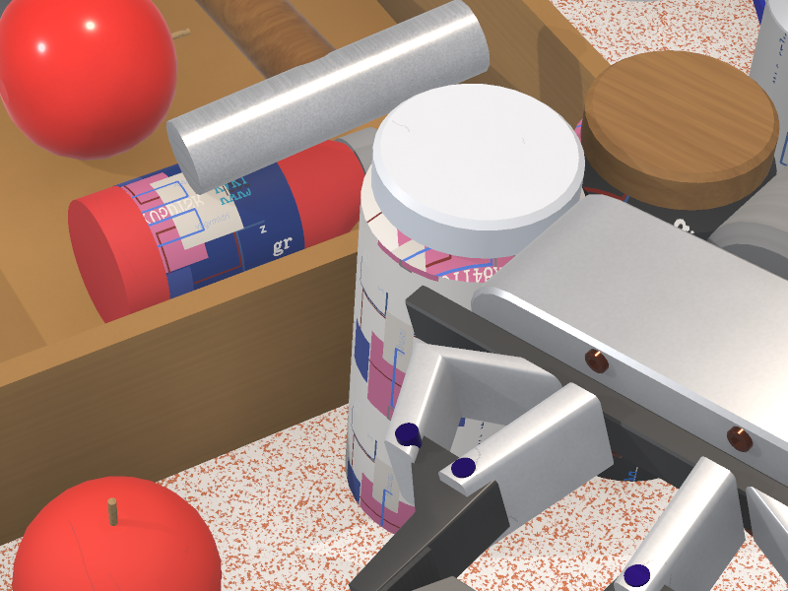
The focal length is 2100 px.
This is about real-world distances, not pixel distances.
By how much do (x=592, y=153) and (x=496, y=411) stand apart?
22.0 centimetres

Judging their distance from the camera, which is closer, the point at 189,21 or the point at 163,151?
the point at 163,151

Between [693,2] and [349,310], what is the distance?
27.2 cm

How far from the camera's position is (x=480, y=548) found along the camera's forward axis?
1.271ft

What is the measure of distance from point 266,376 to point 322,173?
0.269 feet

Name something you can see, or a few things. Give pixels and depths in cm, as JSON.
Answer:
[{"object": "bottle", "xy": [213, 229], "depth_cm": 71.1}]

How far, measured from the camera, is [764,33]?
683mm

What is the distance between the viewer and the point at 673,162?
0.604 meters

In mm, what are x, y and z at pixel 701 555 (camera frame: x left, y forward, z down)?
(-54, 367, 45)

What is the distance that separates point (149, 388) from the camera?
0.660 m

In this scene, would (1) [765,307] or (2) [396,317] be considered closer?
(1) [765,307]

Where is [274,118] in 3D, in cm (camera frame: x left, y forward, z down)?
(4.0, 69.7, -5.9)

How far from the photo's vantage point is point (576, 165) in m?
0.591

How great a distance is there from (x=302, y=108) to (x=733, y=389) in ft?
1.140

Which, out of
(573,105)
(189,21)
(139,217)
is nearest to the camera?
(139,217)

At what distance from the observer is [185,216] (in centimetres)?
70.9

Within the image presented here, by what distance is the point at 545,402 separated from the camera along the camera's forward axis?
0.390 metres

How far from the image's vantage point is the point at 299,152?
2.395ft
